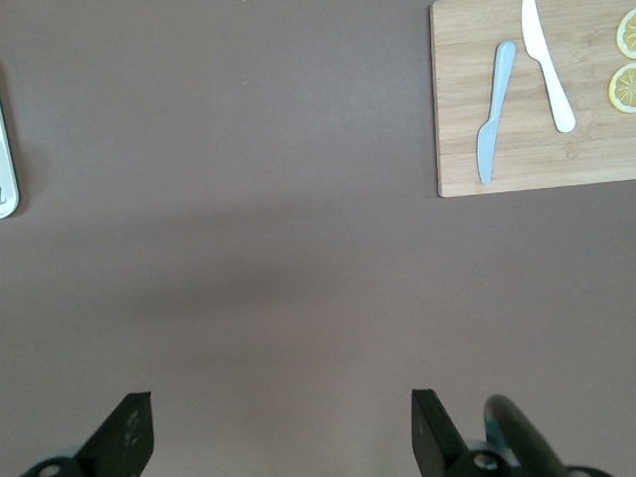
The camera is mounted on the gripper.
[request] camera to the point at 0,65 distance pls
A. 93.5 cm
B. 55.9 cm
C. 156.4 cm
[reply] B
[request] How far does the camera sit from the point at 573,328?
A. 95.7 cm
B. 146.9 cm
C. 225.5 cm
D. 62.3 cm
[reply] D
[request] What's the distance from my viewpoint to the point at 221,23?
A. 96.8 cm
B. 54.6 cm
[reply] B
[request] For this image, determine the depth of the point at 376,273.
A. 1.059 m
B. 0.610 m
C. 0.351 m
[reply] B
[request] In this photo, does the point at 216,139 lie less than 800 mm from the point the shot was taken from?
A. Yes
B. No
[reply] A
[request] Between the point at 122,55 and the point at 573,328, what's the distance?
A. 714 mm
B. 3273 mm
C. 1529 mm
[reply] A
